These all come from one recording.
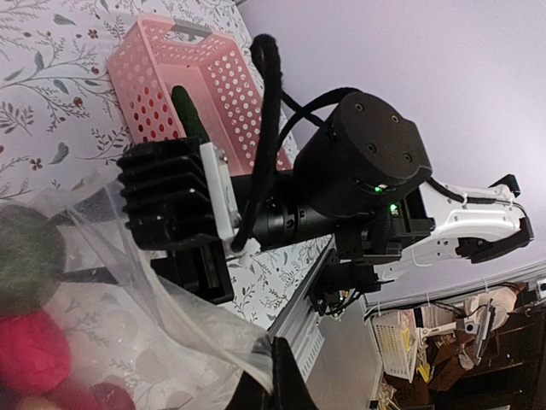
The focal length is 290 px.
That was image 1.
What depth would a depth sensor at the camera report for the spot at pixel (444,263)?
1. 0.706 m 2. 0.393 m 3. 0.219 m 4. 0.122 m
1. 0.706 m
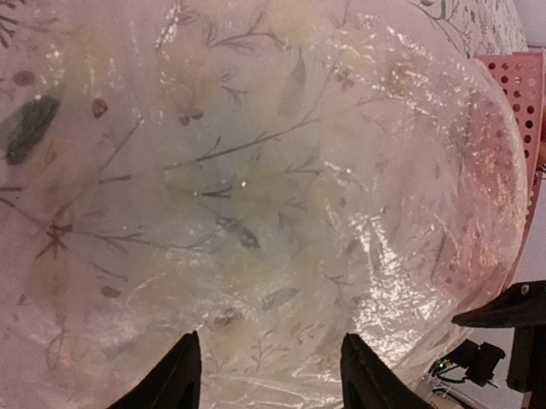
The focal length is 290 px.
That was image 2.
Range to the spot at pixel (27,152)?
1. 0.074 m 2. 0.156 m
1. 0.074 m
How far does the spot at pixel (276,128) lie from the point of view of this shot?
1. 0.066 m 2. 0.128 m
2. 0.128 m
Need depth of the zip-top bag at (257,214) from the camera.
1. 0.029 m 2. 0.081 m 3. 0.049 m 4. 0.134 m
4. 0.134 m
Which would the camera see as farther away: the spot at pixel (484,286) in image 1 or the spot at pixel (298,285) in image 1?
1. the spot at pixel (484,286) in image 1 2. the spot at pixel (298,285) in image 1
1. the spot at pixel (484,286) in image 1
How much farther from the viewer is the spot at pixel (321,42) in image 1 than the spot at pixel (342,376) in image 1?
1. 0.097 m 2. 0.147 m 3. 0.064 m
1. 0.097 m
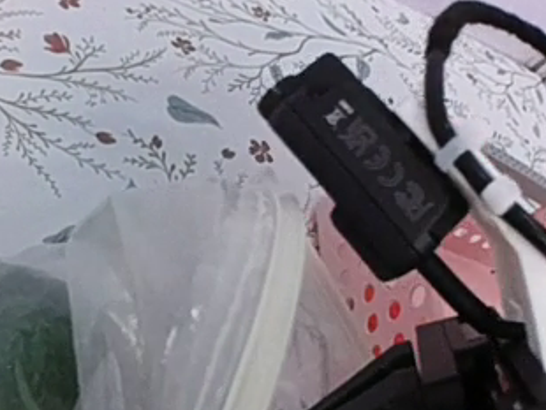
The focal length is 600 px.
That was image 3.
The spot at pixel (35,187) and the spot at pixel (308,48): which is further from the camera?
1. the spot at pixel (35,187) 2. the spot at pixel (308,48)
2. the spot at pixel (308,48)
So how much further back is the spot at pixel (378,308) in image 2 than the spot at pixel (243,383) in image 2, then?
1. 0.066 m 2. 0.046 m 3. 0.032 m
1. 0.066 m
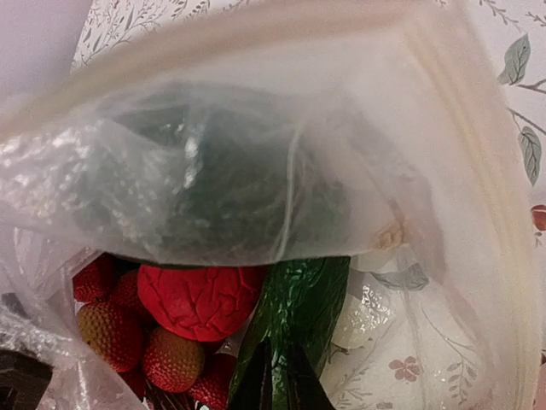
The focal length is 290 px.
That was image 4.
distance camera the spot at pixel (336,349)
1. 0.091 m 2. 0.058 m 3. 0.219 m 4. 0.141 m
4. 0.141 m
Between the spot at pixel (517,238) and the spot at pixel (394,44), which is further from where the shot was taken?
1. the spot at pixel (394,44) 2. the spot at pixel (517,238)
1. the spot at pixel (394,44)
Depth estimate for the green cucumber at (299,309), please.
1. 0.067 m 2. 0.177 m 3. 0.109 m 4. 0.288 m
3. 0.109 m
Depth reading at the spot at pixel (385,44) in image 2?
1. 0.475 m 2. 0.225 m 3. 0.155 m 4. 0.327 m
3. 0.155 m
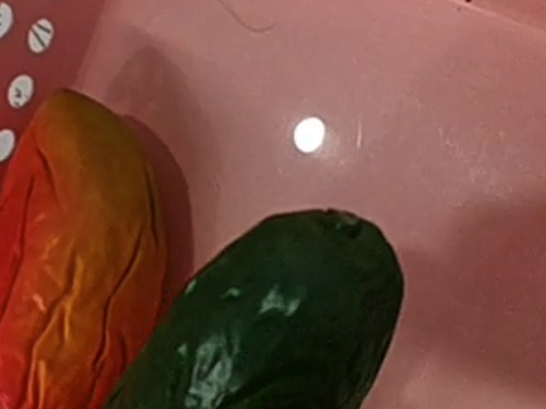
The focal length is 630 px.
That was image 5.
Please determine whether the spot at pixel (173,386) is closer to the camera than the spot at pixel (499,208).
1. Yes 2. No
1. Yes
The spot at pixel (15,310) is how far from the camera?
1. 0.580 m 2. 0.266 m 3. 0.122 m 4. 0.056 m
3. 0.122 m
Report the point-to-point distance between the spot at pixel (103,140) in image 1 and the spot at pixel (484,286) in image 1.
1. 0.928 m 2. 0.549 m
1. 0.928 m
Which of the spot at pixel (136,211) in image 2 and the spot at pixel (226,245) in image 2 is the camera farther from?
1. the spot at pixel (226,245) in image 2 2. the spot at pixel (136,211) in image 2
1. the spot at pixel (226,245) in image 2
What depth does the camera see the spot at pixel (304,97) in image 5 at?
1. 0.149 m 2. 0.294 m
1. 0.149 m
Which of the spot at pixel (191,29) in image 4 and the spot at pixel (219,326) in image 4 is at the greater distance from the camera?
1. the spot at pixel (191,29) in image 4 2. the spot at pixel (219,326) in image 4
1. the spot at pixel (191,29) in image 4
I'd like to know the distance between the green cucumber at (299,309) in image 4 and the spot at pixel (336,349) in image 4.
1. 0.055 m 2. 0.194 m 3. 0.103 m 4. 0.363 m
1. 0.055 m
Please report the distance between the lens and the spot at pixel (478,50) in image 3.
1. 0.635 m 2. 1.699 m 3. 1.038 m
1. 0.635 m
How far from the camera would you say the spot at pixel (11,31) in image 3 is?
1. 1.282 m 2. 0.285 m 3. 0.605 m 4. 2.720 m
2. 0.285 m
